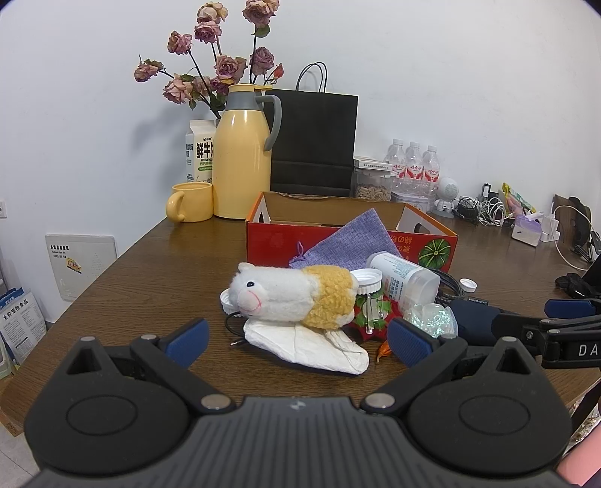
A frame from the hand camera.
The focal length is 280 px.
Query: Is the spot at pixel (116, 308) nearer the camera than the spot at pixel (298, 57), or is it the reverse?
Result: spot at pixel (116, 308)
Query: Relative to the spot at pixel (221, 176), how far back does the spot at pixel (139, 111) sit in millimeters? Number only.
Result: 137
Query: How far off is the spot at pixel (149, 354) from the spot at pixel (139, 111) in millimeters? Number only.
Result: 945
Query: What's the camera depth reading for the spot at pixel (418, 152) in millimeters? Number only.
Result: 820
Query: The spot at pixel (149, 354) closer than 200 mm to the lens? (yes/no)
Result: Yes.
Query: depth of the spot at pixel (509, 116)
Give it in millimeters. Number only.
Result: 772
